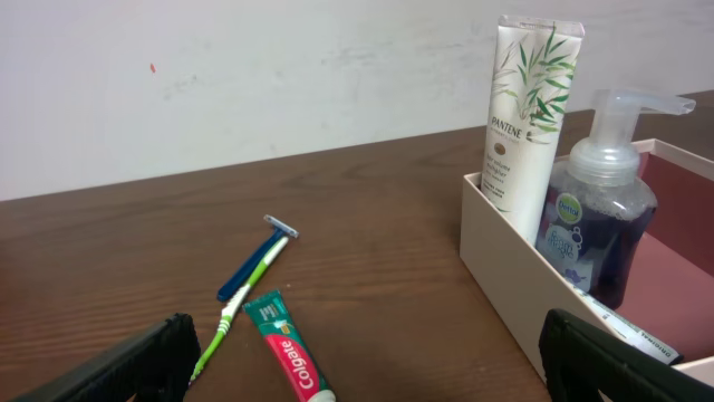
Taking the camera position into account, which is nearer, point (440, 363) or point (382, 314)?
point (440, 363)

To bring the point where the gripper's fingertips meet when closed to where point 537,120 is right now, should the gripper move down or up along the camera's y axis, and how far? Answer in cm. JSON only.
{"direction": "up", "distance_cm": 8.6}

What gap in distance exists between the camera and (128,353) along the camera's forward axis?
2.78 inches

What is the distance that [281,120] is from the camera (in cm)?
58.3

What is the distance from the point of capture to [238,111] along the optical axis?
1.858 feet

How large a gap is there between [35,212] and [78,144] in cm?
11.9

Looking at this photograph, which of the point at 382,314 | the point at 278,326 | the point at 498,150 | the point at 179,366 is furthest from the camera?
the point at 382,314

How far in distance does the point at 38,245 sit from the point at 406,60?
570mm

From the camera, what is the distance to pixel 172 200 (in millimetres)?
529

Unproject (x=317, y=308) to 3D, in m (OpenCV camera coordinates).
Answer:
(-0.038, 0.095, 0.325)

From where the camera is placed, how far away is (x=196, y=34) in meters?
0.50

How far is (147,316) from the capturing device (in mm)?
338

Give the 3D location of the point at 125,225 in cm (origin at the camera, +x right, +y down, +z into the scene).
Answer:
(-31.6, 3.1, 48.5)

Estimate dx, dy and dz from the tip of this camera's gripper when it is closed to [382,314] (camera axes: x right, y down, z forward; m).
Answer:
(0.020, 0.063, 0.217)

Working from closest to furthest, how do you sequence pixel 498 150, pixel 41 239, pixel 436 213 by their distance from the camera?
1. pixel 498 150
2. pixel 436 213
3. pixel 41 239

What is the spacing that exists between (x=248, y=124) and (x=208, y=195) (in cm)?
13.3

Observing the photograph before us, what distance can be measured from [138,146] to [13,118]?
0.545 feet

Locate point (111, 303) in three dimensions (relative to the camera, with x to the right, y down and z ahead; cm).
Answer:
(-25.0, 10.1, 35.9)

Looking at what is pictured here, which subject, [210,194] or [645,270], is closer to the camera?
[645,270]

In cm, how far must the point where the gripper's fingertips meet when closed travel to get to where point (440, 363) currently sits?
20.1

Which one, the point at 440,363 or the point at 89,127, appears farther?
the point at 89,127

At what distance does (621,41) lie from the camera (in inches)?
23.38

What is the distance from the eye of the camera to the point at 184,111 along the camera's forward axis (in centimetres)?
55.5

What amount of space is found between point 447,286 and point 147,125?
0.51 metres

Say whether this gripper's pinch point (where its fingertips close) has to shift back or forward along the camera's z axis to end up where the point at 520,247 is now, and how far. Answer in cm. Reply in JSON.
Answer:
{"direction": "forward", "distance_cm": 13.9}

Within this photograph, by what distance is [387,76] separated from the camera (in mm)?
570

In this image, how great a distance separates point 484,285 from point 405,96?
0.37 metres
